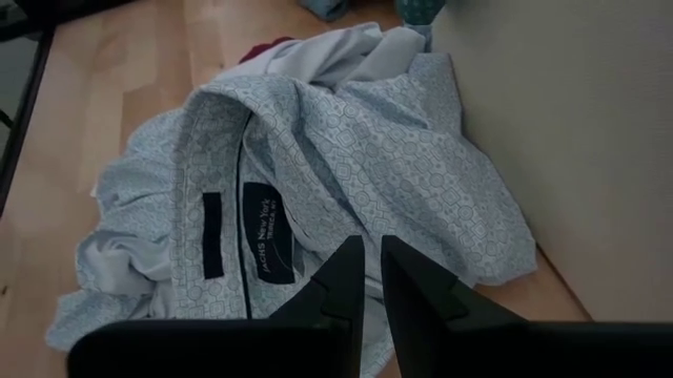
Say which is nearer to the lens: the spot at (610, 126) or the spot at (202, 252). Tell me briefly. Pretty sure it's the spot at (610, 126).
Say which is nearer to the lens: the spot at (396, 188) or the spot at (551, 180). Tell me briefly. Pretty sure it's the spot at (396, 188).
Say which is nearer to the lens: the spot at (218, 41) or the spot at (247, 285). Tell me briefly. Pretty sure it's the spot at (247, 285).
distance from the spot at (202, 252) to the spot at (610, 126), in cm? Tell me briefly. About 22 centimeters, straight-line.
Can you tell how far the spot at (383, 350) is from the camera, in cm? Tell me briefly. That's 20 centimeters.
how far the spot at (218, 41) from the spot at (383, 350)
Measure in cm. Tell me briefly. I'd say 43 centimeters.
